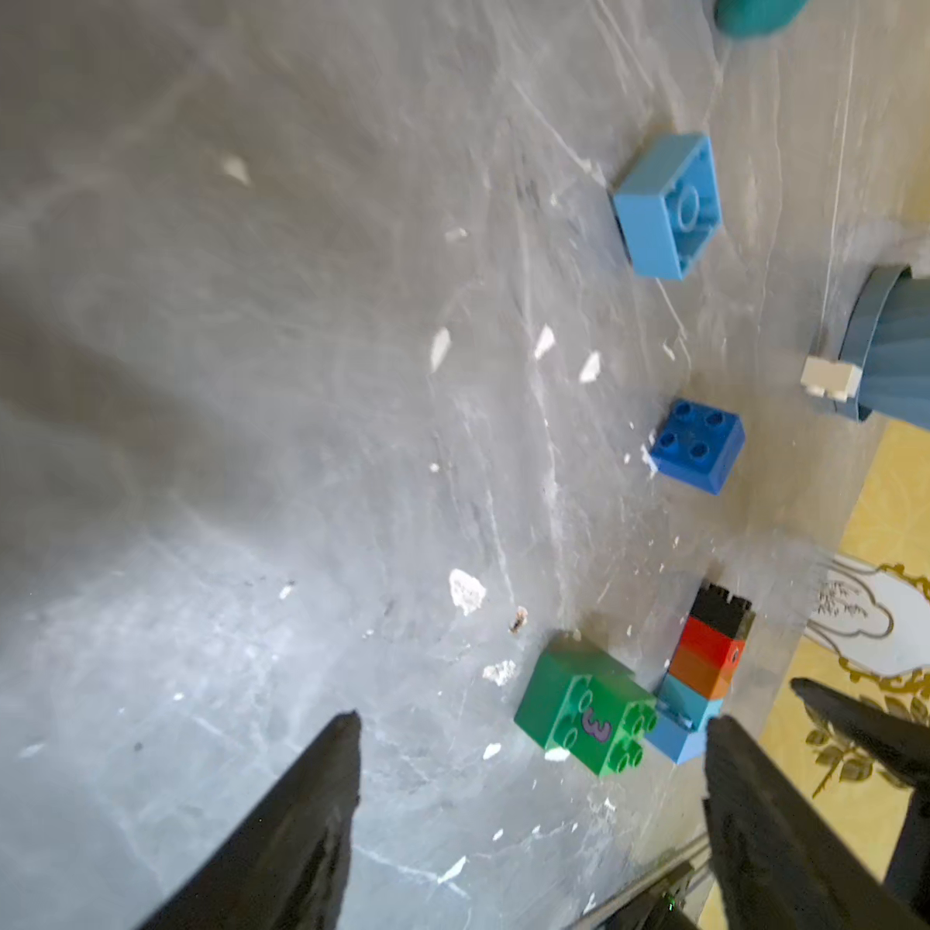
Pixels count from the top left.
How far is the dark blue square lego brick at [700, 440] displaced sideways from the gripper fingers?
Answer:
7.9 cm right
